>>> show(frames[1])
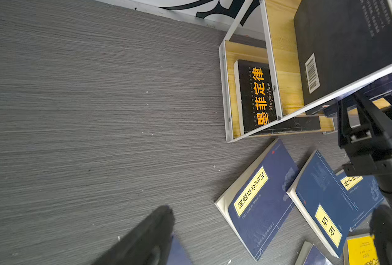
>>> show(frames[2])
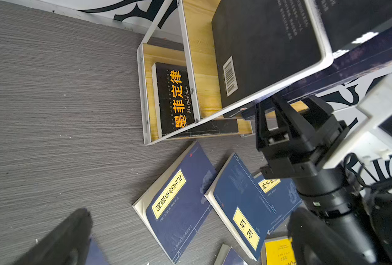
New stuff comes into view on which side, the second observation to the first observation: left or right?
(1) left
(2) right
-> (1) left
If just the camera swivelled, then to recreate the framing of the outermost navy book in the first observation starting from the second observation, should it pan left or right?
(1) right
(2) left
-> (2) left
